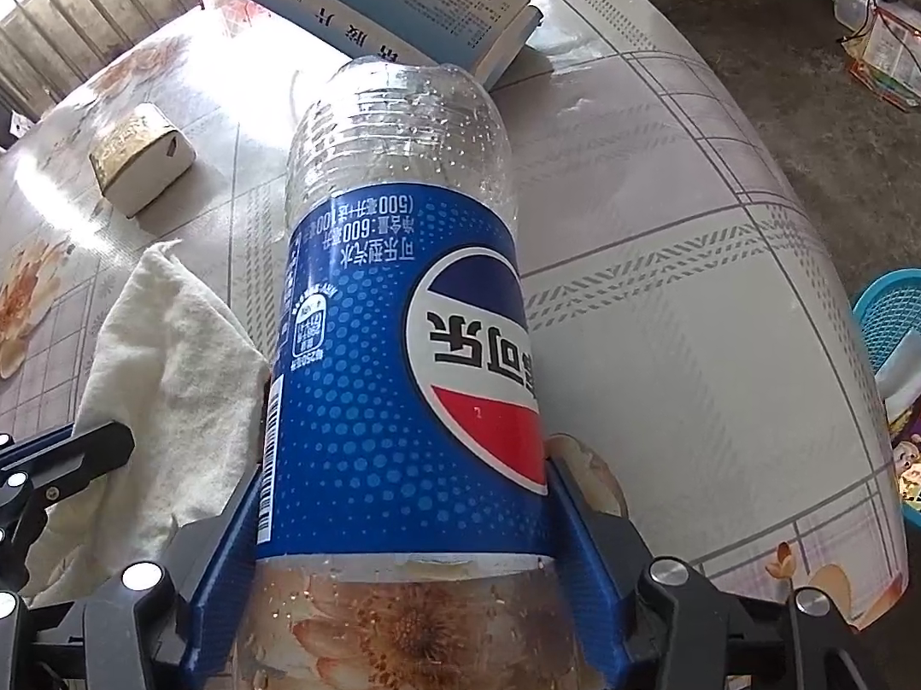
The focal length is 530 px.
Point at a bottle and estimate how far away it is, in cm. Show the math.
Location: (401, 325)
Edge pixels: (260, 474), (546, 474)
Apparent size = 546 - 260 = 286 px
Real size ~ 5.4 cm
Distance from the camera = focal length * real size / apparent size = 530 * 5.4 / 286 = 10.0 cm
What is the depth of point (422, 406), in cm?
8.8
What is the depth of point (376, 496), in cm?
8.1
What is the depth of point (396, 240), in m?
0.106
